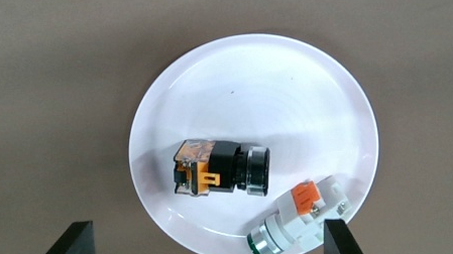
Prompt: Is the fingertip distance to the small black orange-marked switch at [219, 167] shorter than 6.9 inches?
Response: Yep.

